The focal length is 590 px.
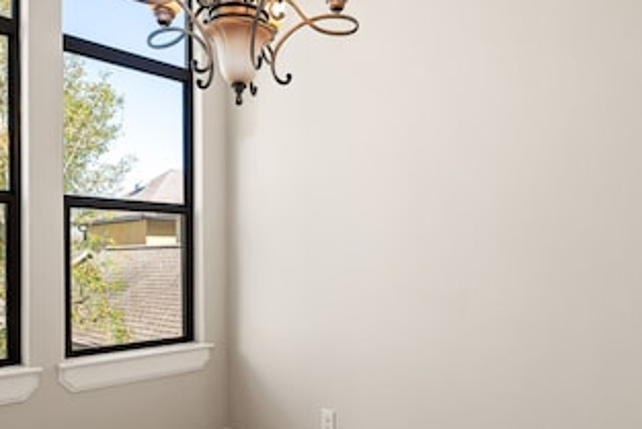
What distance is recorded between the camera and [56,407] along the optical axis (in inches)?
99.6

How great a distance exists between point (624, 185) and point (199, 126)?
207cm

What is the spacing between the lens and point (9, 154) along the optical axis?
253 centimetres

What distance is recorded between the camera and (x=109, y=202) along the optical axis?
281 centimetres

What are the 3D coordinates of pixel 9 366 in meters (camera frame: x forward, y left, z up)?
(2.44, 1.30, -0.64)

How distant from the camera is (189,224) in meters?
3.14

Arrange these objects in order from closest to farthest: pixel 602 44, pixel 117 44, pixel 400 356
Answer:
pixel 602 44
pixel 400 356
pixel 117 44

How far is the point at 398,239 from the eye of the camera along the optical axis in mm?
2421

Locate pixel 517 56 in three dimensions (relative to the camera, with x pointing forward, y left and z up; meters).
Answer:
(2.10, -0.69, 0.54)

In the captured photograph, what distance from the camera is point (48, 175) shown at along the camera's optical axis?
8.39ft

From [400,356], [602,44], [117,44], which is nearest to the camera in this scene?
[602,44]

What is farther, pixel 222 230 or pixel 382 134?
pixel 222 230

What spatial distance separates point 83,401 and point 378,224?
1531 millimetres

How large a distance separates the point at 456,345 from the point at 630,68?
3.62 ft

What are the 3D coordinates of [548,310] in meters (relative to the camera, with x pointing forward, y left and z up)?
(1.99, -0.77, -0.33)

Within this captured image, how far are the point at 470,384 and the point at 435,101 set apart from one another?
1.08 meters

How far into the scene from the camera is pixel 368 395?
2.51m

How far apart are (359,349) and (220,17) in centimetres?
155

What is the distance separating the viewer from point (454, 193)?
7.37 ft

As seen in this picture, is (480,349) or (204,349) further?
(204,349)

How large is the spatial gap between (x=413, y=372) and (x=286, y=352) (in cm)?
76

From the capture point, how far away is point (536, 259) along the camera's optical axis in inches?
79.5
